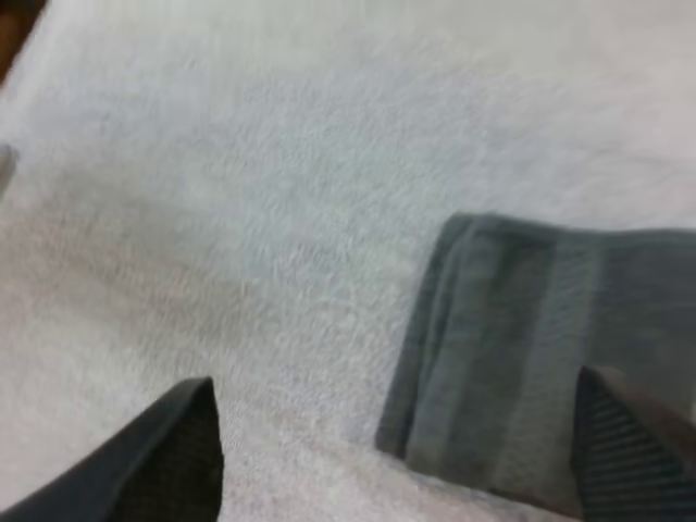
Which is closer to the camera if you compare the point at (x=160, y=84) and the point at (x=277, y=313)?
I'd say the point at (x=277, y=313).
between the point at (x=381, y=440) and the point at (x=283, y=108) which is further from camera
The point at (x=283, y=108) is deeper.
What's the camera depth reading for the point at (x=185, y=295)? (in mm)
463mm or so.
Could you estimate how far the point at (x=313, y=277) is from the camera? (in mm)
About 428mm.
